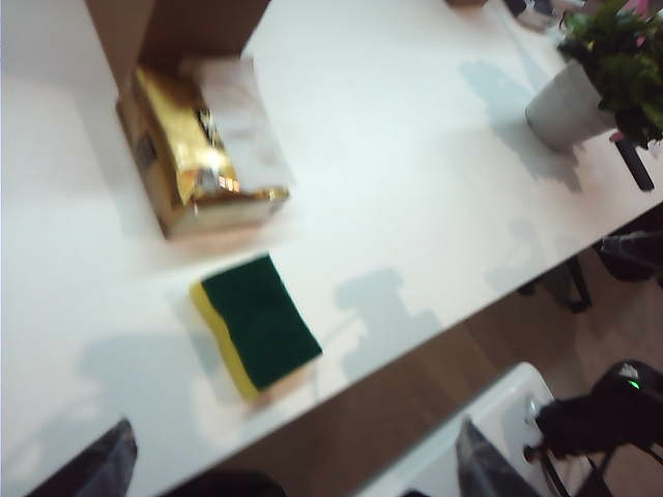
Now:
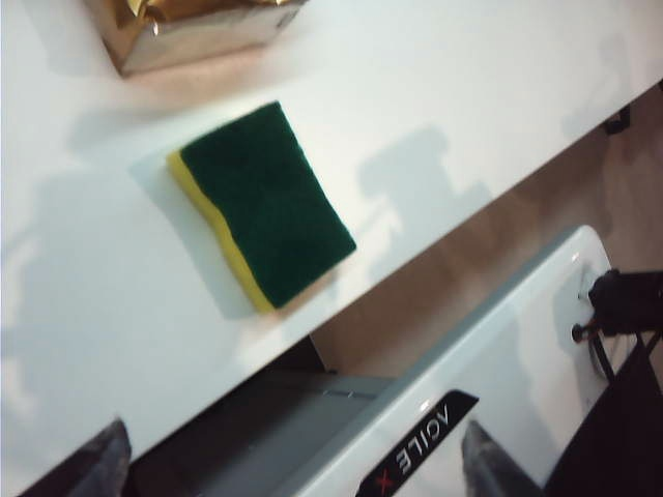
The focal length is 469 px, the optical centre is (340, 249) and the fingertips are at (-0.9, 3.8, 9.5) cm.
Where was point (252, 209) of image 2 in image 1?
[246, 319]
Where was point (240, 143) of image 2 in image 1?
[242, 278]
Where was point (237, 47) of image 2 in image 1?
[243, 223]
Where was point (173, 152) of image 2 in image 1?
[195, 283]
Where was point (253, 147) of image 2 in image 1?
[250, 281]
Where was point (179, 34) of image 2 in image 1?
[208, 212]
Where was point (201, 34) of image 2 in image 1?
[221, 213]
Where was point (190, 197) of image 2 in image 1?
[202, 312]
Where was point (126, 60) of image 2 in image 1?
[172, 228]
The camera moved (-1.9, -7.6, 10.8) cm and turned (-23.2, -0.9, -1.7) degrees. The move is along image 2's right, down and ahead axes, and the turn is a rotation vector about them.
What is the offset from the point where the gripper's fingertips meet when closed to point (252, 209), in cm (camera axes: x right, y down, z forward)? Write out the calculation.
Same point in image 1: (246, 319)
Lens distortion: small
With the camera's turn undone = (246, 319) rotated by (23.2, 0.9, 1.7) degrees = (252, 123)
Disparity in y = 123 - 209 = -86 px
Pixels from centre = 123 - 249 = -126 px
Depth = (focal length * move down - pixels from centre * move ahead) / disparity = (469 * (-7.6) - (-126) * 10.8) / (-86) = (-3564.4 - (-1360.8)) / (-86) = -2203.6 / (-86) = 25.6 cm
Right of the camera = (x - centre x) * depth / focal length = (252 - 340) * 25.6 / 469 = -4.8 cm
Down from the camera = (y - centre y) * depth / focal length = (209 - 249) * 25.6 / 469 = -2.2 cm
From the fingertips = (right, down, depth) - fingertips = (-4.8, -2.2, 25.6) - (-0.9, 3.8, 9.5) = (-3.9, -6.0, 16.1) cm
Between the fingers? no
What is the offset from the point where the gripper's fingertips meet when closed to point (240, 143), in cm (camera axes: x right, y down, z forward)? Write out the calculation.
Same point in image 1: (242, 278)
Lens distortion: small
With the camera's turn undone = (242, 278) rotated by (23.2, 0.9, 1.7) degrees = (246, 79)
Disparity in y = 79 - 143 = -64 px
Pixels from centre = 79 - 249 = -170 px
Depth = (focal length * move down - pixels from centre * move ahead) / disparity = (469 * (-7.6) - (-170) * 10.8) / (-64) = (-3564.4 - (-1836)) / (-64) = -1728.4 / (-64) = 27.0 cm
Right of the camera = (x - centre x) * depth / focal length = (240 - 340) * 27.0 / 469 = -5.8 cm
Down from the camera = (y - centre y) * depth / focal length = (143 - 249) * 27.0 / 469 = -6.1 cm
From the fingertips = (right, down, depth) - fingertips = (-5.8, -6.1, 27.0) - (-0.9, 3.8, 9.5) = (-4.9, -9.9, 17.5) cm
Between the fingers? no
